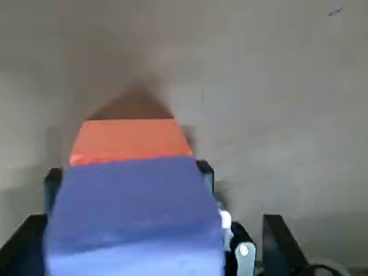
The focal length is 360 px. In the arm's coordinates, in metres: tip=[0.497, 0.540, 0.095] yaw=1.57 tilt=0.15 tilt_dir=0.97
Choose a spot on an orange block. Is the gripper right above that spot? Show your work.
Orange block: at (130, 142)
Going straight down, the gripper lands at: (158, 217)
Gap right in the picture: about -0.012 m
Gap up in the picture: about 0.022 m
Picture right, in the arm's axes = (cos(yaw), sin(yaw)) = (cos(1.57), sin(1.57)) = (0.001, 1.000)
Picture up, in the arm's axes = (-sin(yaw), cos(yaw)) = (-1.000, 0.001)
Move = gap right * picture right + gap up * picture up = -0.012 * (0.001, 1.000) + 0.022 * (-1.000, 0.001) = (-0.022, -0.012) m
New position = tip + move = (0.497, 0.540) + (-0.022, -0.012) = (0.475, 0.528) m
Distance to move = sqrt((-0.022)^2 + (-0.012)^2) = 0.025 m
Lined up (within 0.02 m)? 0.025 >= 0.02, so no
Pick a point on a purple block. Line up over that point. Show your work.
Purple block: at (132, 228)
Going straight down, the gripper lands at: (158, 217)
Gap right in the picture: about -0.011 m
Gap up in the picture: about 0.019 m, ignoring height (the point only appears below the landing spot because of the viewpoint)
Picture right, in the arm's axes = (cos(yaw), sin(yaw)) = (cos(1.57), sin(1.57)) = (0.001, 1.000)
Picture up, in the arm's axes = (-sin(yaw), cos(yaw)) = (-1.000, 0.001)
Move = gap right * picture right + gap up * picture up = -0.011 * (0.001, 1.000) + 0.019 * (-1.000, 0.001) = (-0.019, -0.011) m
New position = tip + move = (0.497, 0.540) + (-0.019, -0.011) = (0.478, 0.529) m
Distance to move = sqrt((-0.019)^2 + (-0.011)^2) = 0.022 m
Lined up already (within 0.02 m)? 0.022 >= 0.02, so no
